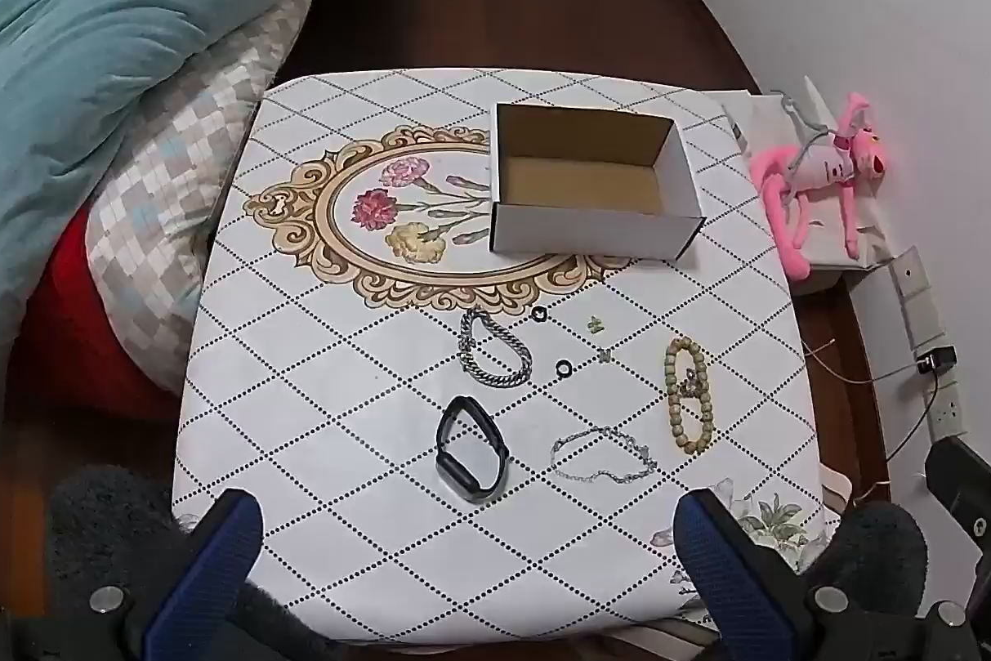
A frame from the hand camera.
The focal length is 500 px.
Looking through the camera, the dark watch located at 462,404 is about 39 cm away.
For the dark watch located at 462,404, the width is 7 cm.
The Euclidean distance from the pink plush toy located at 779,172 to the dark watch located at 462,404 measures 82 cm.
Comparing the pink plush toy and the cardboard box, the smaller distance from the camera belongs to the cardboard box.
